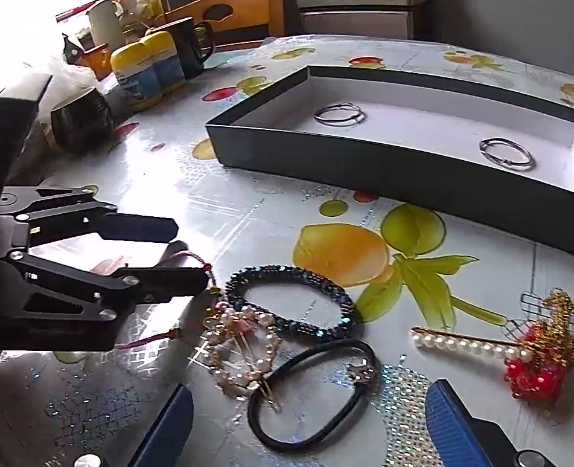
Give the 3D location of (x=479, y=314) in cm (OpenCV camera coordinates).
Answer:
(9.5, 3.7, 16.2)

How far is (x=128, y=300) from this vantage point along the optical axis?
16.2cm

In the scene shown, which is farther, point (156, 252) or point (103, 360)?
point (156, 252)

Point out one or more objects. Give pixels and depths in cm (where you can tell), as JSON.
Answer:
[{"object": "dark blue bead bracelet", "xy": [292, 298]}, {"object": "black hair tie", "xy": [310, 399]}, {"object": "dark tray", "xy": [401, 169], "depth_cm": 22.4}, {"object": "pearl ring brooch", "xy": [244, 356]}, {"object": "pearl hair clip", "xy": [462, 344], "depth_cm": 14.2}, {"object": "wooden chair", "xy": [238, 16], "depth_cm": 83.6}]

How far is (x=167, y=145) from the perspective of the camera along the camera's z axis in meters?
0.394

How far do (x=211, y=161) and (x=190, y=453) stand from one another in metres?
0.259

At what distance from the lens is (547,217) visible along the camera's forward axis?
0.585 ft

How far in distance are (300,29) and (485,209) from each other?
128.7cm

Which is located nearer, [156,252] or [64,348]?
[64,348]

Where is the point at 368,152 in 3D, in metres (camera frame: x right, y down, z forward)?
(0.051, -0.052, 0.230)

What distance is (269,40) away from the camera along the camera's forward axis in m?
0.742

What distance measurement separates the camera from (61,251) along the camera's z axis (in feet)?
0.912

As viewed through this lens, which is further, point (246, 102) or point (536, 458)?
point (246, 102)

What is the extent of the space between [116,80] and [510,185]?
59.7 cm

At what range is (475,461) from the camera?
69 mm

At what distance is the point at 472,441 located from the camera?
0.241 feet

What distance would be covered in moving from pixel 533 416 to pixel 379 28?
47.23 inches

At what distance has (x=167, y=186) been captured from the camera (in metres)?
0.317
